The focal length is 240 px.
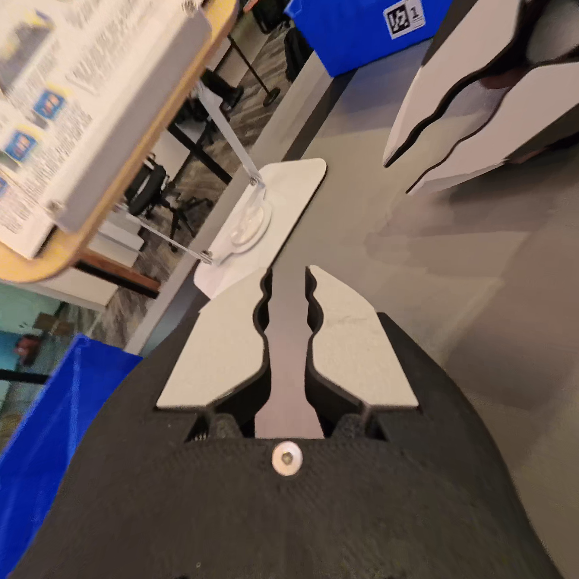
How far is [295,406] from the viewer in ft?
0.634

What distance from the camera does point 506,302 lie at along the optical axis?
13.7cm

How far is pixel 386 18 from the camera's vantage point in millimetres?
276

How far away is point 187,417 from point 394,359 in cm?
6.0

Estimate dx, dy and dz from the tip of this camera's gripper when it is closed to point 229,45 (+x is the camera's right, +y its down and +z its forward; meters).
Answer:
(-1.037, -4.182, 4.025)

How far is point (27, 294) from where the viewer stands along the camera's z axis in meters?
4.564

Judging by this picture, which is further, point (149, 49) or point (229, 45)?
point (229, 45)

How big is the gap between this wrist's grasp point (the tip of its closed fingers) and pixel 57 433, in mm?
407

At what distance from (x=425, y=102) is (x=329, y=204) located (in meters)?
0.127

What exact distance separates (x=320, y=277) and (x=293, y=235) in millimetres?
180

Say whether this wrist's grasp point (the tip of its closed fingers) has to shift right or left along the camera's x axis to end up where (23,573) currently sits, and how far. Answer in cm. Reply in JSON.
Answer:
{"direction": "left", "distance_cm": 4.3}

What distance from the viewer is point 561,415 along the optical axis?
109 millimetres

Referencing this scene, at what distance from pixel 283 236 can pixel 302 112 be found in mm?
259

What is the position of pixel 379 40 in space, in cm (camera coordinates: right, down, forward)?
(11.1, -30.9, 30.2)

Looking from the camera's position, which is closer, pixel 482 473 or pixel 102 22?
pixel 482 473

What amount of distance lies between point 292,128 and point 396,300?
14.20 inches

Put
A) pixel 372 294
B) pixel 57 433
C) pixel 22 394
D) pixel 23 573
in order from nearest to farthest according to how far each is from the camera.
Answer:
pixel 23 573
pixel 372 294
pixel 57 433
pixel 22 394

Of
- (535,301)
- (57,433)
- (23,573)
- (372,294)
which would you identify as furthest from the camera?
(57,433)

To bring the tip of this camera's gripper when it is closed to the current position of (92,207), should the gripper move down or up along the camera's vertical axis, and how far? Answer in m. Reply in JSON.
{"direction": "up", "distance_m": 0.058}

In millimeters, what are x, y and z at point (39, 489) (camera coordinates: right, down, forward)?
(-321, 256, 311)

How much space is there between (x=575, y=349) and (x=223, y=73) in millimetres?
5381

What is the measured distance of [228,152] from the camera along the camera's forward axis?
298.1 cm

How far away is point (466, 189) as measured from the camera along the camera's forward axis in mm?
178

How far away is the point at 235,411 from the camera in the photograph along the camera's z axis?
6.8 cm

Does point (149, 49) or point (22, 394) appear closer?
point (149, 49)

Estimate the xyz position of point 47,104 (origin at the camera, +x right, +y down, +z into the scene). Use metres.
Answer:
(-0.205, -0.156, 0.205)

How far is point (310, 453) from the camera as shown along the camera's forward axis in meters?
0.050
